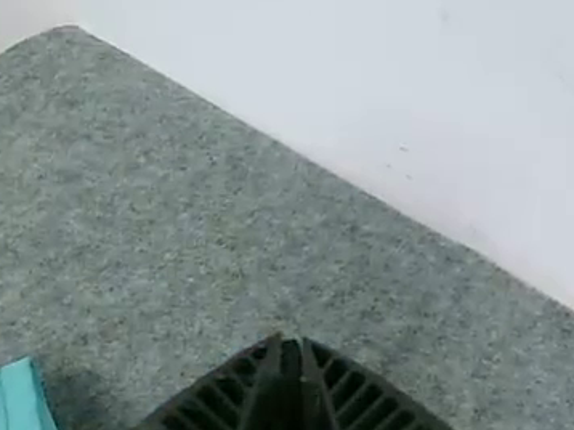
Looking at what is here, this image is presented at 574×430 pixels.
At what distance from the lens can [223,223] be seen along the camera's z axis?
0.359m

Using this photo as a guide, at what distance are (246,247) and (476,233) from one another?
111 mm

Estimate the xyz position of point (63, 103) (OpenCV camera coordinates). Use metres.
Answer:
(-0.123, -0.061, 0.420)

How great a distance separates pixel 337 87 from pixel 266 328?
119 millimetres

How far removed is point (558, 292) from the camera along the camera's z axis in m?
0.337

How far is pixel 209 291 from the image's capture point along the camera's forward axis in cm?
33.4

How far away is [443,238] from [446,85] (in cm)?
7.4

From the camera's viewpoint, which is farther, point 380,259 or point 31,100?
point 31,100

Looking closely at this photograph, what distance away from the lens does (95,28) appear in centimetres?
45.2

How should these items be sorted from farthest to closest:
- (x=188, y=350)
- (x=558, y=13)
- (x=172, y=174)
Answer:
(x=172, y=174) → (x=188, y=350) → (x=558, y=13)

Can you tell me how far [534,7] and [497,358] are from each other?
14.1cm

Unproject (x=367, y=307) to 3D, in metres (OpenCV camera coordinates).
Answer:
(0.036, 0.041, 0.321)

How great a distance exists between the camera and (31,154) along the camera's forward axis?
1.301 feet

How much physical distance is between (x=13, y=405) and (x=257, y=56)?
20.1 cm

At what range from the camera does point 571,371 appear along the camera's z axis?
29.4cm

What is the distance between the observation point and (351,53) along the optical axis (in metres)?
0.333

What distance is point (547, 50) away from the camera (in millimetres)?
275

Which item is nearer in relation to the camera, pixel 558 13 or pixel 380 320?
pixel 558 13

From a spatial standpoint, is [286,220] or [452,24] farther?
[286,220]

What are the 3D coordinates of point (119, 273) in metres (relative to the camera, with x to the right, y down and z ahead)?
(-0.077, 0.027, 0.343)

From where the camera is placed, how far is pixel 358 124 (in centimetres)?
35.5

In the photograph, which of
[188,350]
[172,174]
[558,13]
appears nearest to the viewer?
[558,13]

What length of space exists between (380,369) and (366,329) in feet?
0.068
